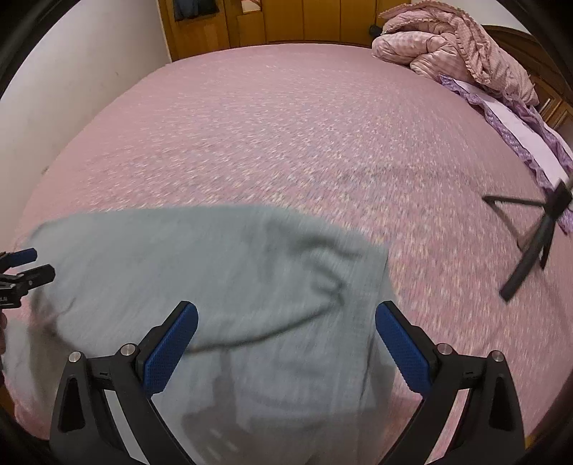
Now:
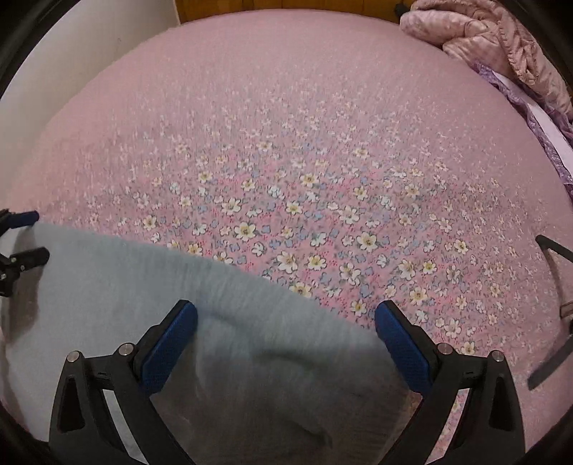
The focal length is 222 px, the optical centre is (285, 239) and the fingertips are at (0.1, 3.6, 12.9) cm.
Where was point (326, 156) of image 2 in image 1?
[317, 159]
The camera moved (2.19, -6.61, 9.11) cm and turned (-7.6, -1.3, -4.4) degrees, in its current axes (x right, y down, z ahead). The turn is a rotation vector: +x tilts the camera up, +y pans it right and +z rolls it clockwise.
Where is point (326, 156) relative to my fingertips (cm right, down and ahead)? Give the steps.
Match in image 1: (317, 159)
Lens distortion: too large to triangulate
Depth by eye ≈ 13.9 cm
Right of the camera ≈ 2.8 cm
Down from the camera ≈ -5.6 cm
Offset = (right, down, depth) - fingertips = (2.8, -5.6, 13.9) - (0.1, 3.6, 12.9) = (2.7, -9.2, 1.0) cm
Would closing now pinch that exact spot? no
